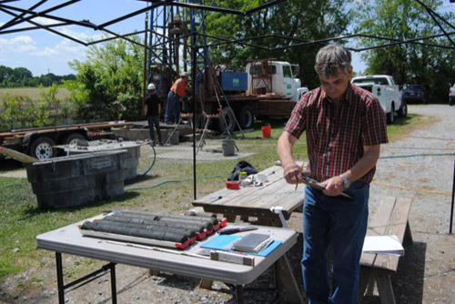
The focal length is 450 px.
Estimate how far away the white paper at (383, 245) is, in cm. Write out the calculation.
Edges: (363, 245), (404, 248)
Actual span ≈ 31.8 cm
Span in pixels = √((404 − 363)² + (248 − 245)²) = 41 px
Depth = focal length × actual span / span in pixels = 450 × 31.8 / 41 = 349.0 cm
